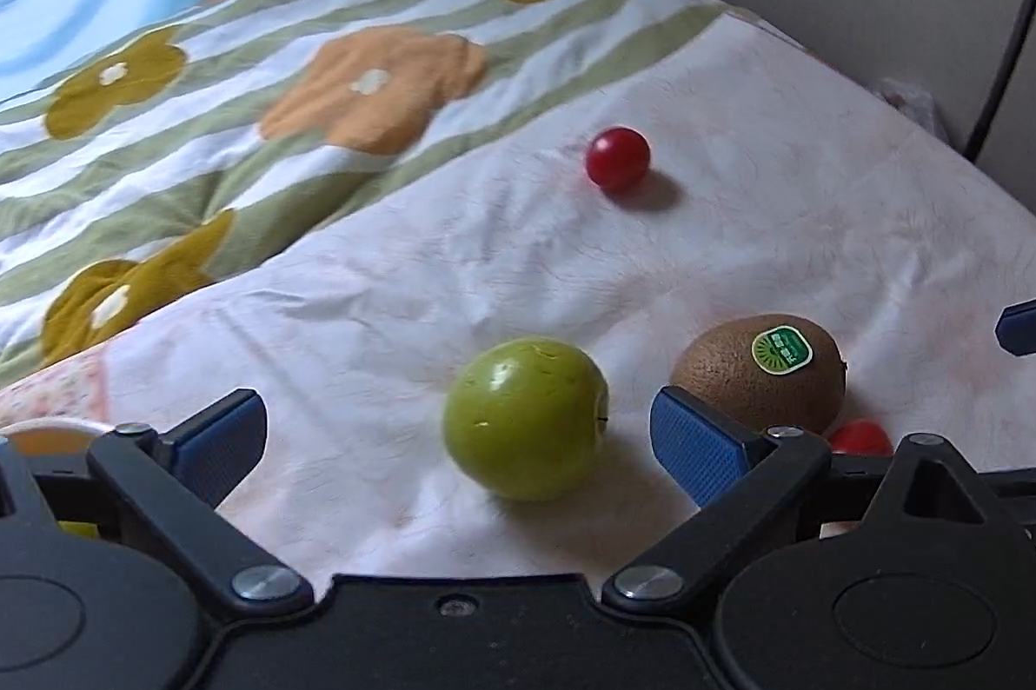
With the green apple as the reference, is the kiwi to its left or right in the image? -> Right
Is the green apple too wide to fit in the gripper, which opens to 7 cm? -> No
